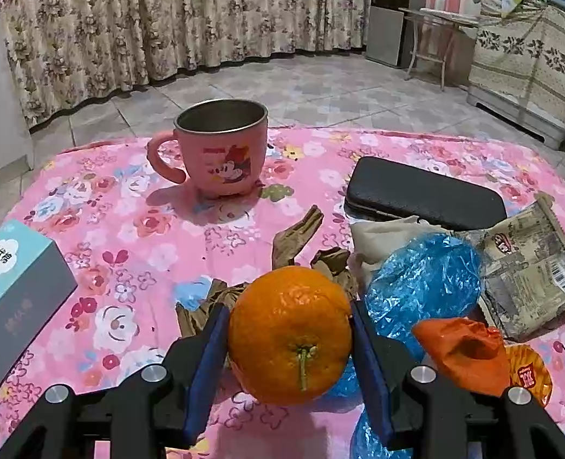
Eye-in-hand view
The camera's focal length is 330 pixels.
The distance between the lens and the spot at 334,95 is 1.816 m.
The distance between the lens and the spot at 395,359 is 0.081 m.
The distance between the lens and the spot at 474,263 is 0.182 m.
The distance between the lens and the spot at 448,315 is 0.163 m.
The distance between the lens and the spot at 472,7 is 1.859 m.
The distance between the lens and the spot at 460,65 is 2.106 m.
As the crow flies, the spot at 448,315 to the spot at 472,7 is 2.811 m.
